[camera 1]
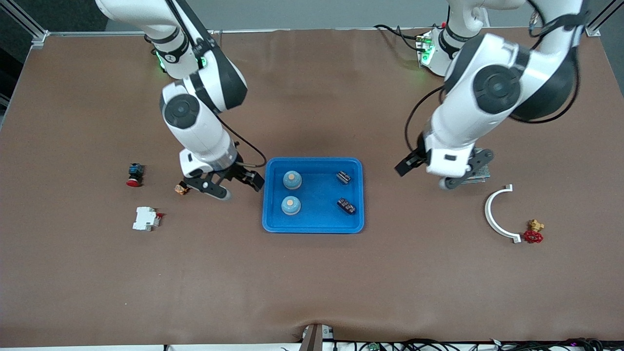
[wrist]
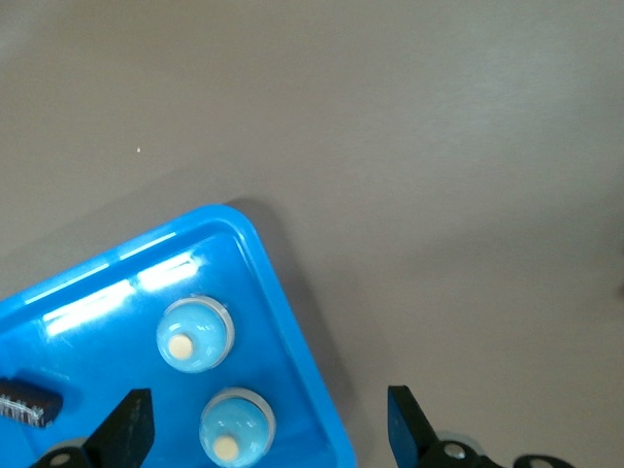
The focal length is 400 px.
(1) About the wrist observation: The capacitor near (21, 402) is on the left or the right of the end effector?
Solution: left
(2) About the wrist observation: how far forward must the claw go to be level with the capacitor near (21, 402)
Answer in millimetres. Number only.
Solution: 183
